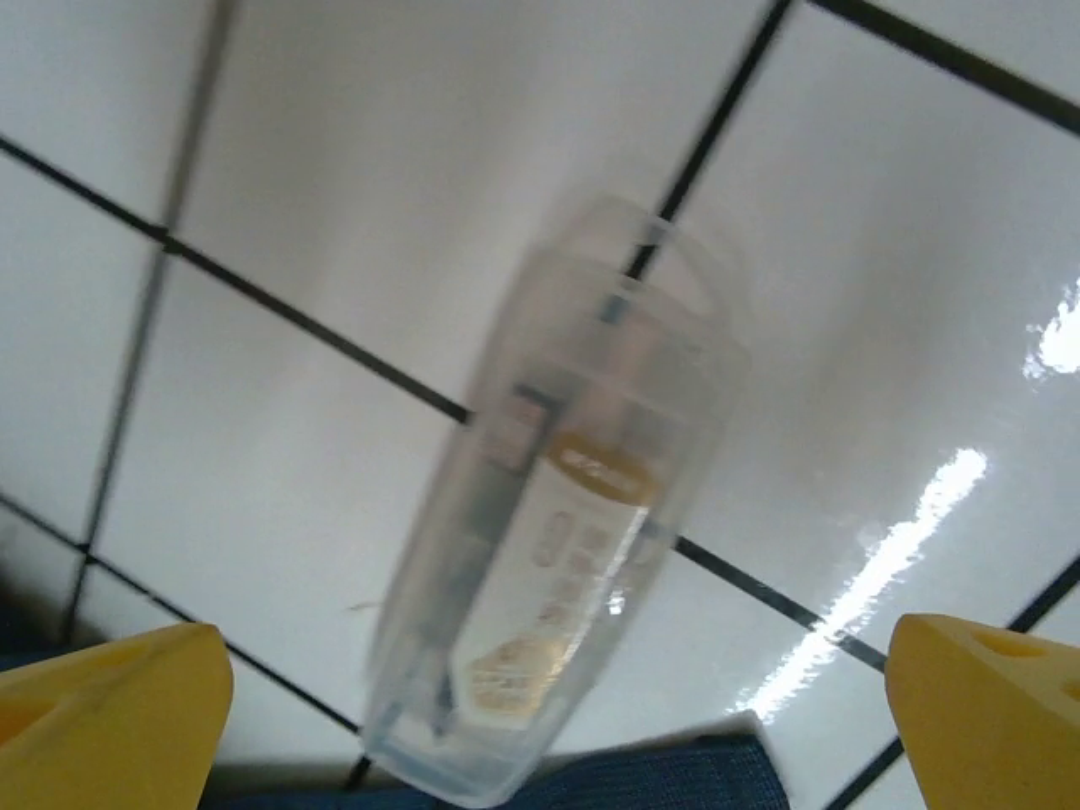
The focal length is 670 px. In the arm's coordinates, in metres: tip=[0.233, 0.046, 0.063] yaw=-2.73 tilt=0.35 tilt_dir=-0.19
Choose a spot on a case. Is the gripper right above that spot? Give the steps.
Case: pixel (557, 523)
Going straight down, the gripper lands at: (605, 545)
Offset right in the picture ≈ -0.009 m
Offset up in the picture ≈ 0.002 m
Picture right, in the arm's axes = (cos(yaw), sin(yaw)) = (cos(-2.73), sin(-2.73)) = (-0.916, -0.400)
Picture up, in the arm's axes = (-sin(yaw), cos(yaw)) = (0.400, -0.916)
Move = offset right * picture right + offset up * picture up = -0.009 * (-0.916, -0.400) + 0.002 * (0.400, -0.916) = (0.009, 0.002) m
Target = tip + move = (0.233, 0.046) + (0.009, 0.002) = (0.242, 0.048) m
Distance to move = sqrt(0.009^2 + 0.002^2) = 0.009 m
Lined up (within 0.02 m)? 0.009 < 0.02, so yes
